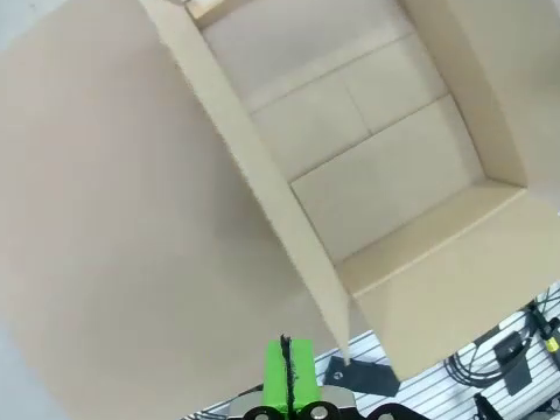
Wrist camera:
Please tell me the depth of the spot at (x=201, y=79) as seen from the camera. 318 mm
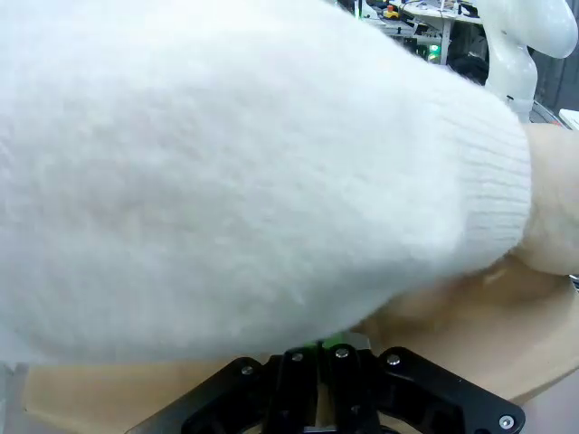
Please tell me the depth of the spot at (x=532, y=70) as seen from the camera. 472 mm
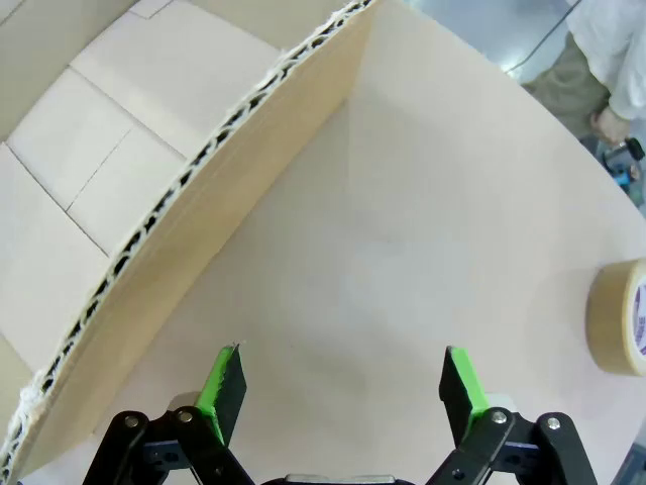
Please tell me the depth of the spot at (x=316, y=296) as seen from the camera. 253 mm
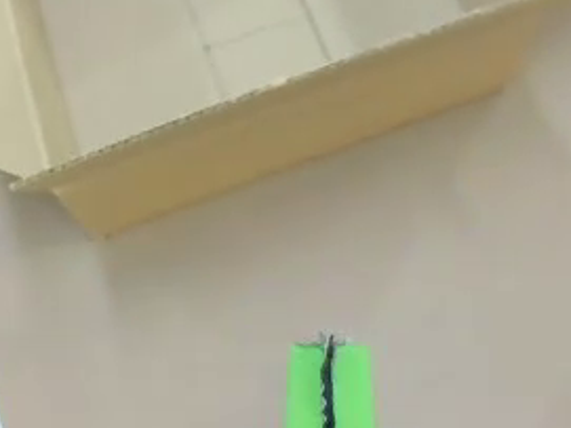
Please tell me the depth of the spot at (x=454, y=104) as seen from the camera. 583 mm
